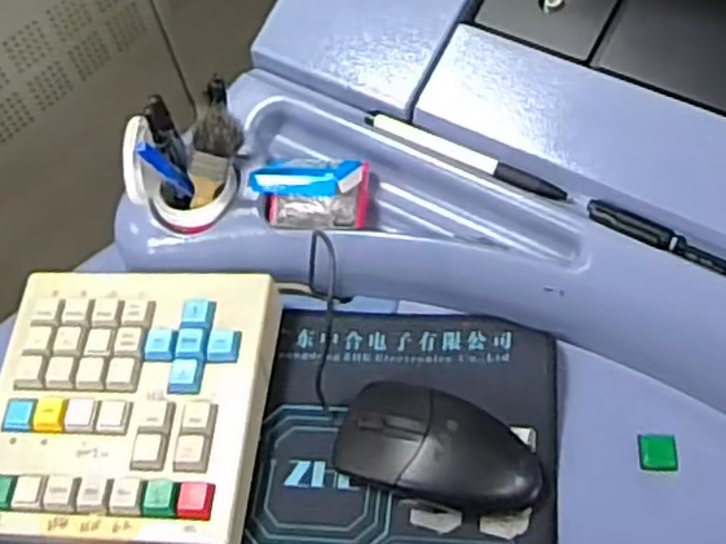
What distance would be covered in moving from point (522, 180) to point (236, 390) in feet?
0.669

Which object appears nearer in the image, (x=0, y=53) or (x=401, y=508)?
(x=401, y=508)

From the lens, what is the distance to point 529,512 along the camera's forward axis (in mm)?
458

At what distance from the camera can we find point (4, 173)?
3.284 feet

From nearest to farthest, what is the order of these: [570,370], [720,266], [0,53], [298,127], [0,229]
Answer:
[720,266], [570,370], [298,127], [0,53], [0,229]

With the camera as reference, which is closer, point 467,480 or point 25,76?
point 467,480

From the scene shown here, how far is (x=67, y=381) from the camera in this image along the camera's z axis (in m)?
0.506

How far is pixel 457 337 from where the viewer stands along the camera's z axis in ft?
1.687

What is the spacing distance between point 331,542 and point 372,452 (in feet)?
0.173

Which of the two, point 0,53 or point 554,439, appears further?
point 0,53

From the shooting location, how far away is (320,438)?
19.47 inches

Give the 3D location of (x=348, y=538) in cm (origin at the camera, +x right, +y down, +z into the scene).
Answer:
(-0.7, 14.3, 46.6)

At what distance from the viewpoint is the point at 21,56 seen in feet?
3.101

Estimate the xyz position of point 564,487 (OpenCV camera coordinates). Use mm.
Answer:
(109, 117, 462)

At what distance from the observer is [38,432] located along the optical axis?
0.498 m

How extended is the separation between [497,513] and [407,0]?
31.8cm

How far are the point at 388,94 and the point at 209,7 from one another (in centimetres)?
68.9

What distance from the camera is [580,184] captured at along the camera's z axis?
19.01 inches

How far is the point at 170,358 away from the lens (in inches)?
19.83

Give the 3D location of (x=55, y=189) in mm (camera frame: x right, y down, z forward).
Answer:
(-377, -102, 1069)

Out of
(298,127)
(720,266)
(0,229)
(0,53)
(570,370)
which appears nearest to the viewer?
(720,266)

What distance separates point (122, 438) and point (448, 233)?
221mm

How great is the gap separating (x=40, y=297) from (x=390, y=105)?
0.806 feet
